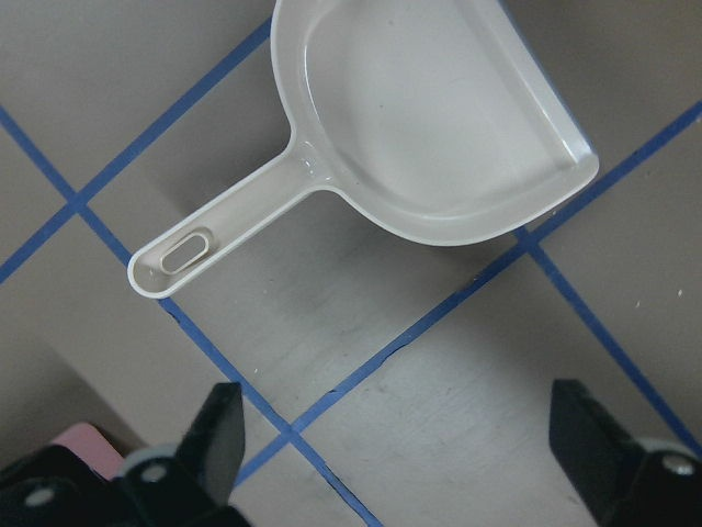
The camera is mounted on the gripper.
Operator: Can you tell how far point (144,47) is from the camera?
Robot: 357 millimetres from the camera.
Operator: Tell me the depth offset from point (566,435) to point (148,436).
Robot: Close to 277 millimetres.
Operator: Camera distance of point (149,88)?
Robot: It's roughly 362 millimetres from the lens.
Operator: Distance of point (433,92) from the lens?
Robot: About 358 millimetres from the camera.
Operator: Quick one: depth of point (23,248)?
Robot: 383 millimetres, roughly.
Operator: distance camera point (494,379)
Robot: Looks like 397 millimetres.
